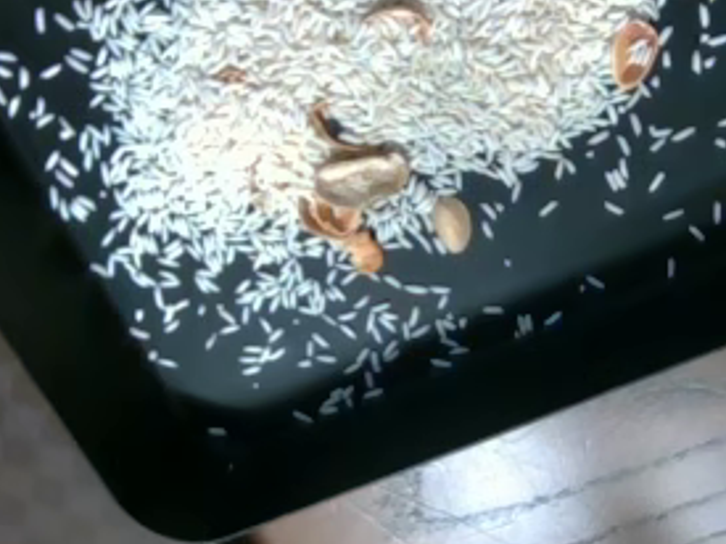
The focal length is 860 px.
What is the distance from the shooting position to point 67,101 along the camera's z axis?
0.272 metres

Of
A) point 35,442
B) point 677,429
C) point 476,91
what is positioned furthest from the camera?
point 35,442

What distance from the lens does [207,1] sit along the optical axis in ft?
0.836

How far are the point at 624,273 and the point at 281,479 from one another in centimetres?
12.8

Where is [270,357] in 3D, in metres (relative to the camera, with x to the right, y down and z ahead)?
(-0.029, 0.028, 0.288)

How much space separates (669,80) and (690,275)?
60 mm

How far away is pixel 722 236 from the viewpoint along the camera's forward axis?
25.0 centimetres

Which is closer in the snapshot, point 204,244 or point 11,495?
point 204,244

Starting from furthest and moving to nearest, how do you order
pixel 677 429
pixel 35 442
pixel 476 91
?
1. pixel 35 442
2. pixel 677 429
3. pixel 476 91

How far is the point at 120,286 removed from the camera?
288 mm

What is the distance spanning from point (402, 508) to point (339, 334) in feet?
0.230

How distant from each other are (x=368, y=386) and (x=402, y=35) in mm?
112

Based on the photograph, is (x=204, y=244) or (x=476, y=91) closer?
(x=476, y=91)

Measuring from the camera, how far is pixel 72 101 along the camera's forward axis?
272mm

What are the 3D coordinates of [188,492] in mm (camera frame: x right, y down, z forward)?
(-55, 71, 284)

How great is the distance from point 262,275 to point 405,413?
6.3 centimetres

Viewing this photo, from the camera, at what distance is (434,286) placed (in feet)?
0.886

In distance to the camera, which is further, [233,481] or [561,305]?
[233,481]

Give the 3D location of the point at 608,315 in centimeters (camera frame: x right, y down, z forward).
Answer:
(7.7, 1.4, 26.2)

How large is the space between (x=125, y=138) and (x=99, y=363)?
0.229 feet

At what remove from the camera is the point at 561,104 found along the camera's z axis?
0.246 m

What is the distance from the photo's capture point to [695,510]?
0.284 metres

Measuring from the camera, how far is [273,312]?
0.926 feet
